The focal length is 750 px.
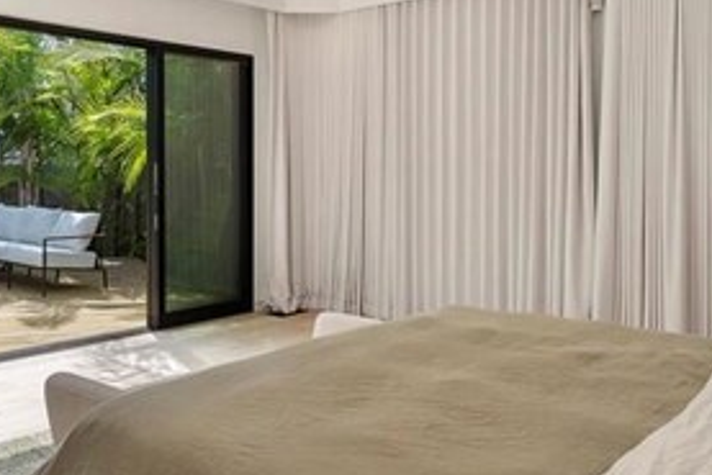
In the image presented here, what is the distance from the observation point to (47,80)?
7.54 m

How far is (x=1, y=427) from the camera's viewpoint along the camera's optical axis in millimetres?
3309

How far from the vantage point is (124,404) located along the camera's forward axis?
1765 millimetres

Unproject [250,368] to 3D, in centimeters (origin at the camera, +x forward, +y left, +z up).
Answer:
(211, 30, -36)

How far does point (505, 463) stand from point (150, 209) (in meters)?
4.21

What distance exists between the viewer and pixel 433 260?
219 inches

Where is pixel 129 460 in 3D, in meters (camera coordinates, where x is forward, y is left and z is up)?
(1.58, 0.48, -0.46)

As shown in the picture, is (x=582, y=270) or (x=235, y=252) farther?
(x=235, y=252)

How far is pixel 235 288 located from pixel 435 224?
1.69 meters

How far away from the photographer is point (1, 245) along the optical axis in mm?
6710

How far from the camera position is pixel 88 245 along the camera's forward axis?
7012mm

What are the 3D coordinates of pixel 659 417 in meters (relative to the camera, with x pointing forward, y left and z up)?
(1.88, -0.68, -0.40)

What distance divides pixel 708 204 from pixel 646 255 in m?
0.43

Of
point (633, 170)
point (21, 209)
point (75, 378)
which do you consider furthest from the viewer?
point (21, 209)

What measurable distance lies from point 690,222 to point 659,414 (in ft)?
9.31

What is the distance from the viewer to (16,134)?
7582 mm

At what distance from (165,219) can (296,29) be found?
195 centimetres

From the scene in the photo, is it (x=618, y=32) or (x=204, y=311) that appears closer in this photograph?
(x=618, y=32)

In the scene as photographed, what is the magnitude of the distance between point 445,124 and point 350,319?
2.72 m

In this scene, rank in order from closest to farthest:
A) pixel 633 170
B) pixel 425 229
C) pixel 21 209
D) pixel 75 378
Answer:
1. pixel 75 378
2. pixel 633 170
3. pixel 425 229
4. pixel 21 209

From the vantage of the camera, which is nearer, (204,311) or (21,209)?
(204,311)

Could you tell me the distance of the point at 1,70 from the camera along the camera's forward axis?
7.29m

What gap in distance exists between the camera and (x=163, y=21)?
514 cm
